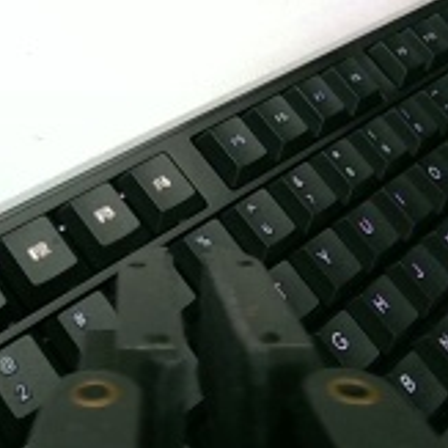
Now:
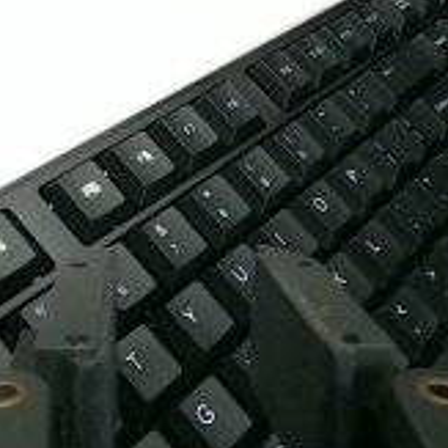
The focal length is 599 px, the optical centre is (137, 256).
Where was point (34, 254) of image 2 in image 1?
[193, 191]
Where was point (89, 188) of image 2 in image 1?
[236, 139]
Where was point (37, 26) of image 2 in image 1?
out of view
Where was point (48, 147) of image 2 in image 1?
[183, 107]
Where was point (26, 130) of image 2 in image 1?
[163, 91]
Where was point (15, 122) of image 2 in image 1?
[154, 83]
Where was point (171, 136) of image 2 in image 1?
[304, 100]
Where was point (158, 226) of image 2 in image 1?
[295, 178]
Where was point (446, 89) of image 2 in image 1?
out of view
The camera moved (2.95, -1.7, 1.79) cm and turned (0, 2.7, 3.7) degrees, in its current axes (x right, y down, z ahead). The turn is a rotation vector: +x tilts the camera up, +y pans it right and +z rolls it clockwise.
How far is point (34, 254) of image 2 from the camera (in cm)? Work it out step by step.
Match in image 1: (193, 191)
Lens distortion: small
Without the rotation = (193, 191) rotated by (0, -2.7, -3.7) degrees = (160, 189)
Parallax in x = 160 - 34 = 126 px
Pixels from centre = 160 - 137 = 23 px
Depth = (focal length * move right - pixels from centre * move ahead) / parallax = (599 * 2.95 - 23 * 1.79) / 126 = (1767.05 - 41.17) / 126 = 1725.88 / 126 = 13.7 cm
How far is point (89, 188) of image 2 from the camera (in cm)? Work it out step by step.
Match in image 1: (236, 139)
Lens distortion: small
Without the rotation = (236, 139) rotated by (0, -2.7, -3.7) degrees = (200, 135)
Parallax in x = 200 - 89 = 111 px
Pixels from centre = 200 - 137 = 63 px
Depth = (focal length * move right - pixels from centre * move ahead) / parallax = (599 * 2.95 - 63 * 1.79) / 111 = (1767.05 - 112.77) / 111 = 1654.28 / 111 = 14.9 cm
